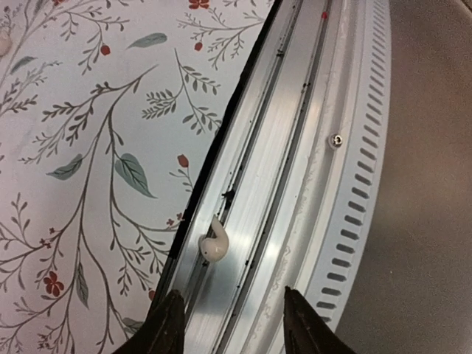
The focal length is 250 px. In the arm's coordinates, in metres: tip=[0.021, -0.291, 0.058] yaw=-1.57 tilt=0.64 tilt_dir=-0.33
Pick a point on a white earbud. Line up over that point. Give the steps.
White earbud: pixel (214, 248)
Spot straight below the gripper: (213, 271)
Error right in the image ~ -0.001 m
Error up in the image ~ 0.016 m
Image right, in the arm's axes = (cos(yaw), sin(yaw)) = (cos(-1.57), sin(-1.57)) = (0.001, -1.000)
Image up, in the arm's axes = (-sin(yaw), cos(yaw)) = (1.000, 0.001)
Move = error right * image right + error up * image up = -0.001 * (0.001, -1.000) + 0.016 * (1.000, 0.001) = (0.016, 0.001) m
New position = tip + move = (0.021, -0.291) + (0.016, 0.001) = (0.037, -0.290) m
Distance to move = sqrt(0.016**2 + 0.001**2) = 0.016 m
Already lined up (within 0.02 m)? 0.016 < 0.02, so yes
